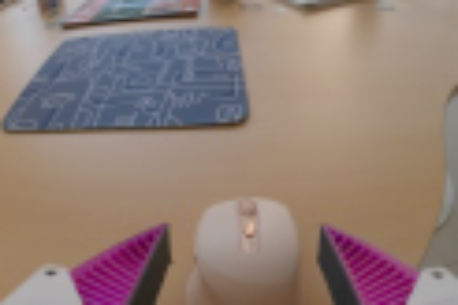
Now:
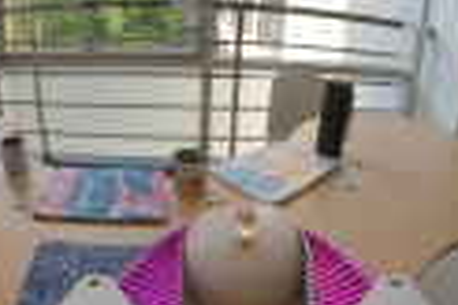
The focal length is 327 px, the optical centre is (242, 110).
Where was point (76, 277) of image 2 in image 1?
[95, 56]
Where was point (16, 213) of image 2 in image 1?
[46, 32]
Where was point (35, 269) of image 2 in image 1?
[54, 58]
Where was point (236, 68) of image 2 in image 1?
out of view
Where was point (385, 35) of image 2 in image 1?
out of view
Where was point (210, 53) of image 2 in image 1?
out of view
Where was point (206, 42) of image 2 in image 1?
out of view
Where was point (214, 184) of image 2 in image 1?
out of view
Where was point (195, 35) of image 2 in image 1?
out of view
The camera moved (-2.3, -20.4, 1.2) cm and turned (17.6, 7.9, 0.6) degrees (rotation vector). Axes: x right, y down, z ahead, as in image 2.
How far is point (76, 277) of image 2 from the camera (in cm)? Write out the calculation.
Match in image 1: (95, 56)
Lens distortion: too large to triangulate
Depth by eye ≈ 41.0 cm
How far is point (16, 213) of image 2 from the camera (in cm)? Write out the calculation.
Match in image 1: (46, 32)
Lens distortion: too large to triangulate
Depth by eye ≈ 52.3 cm
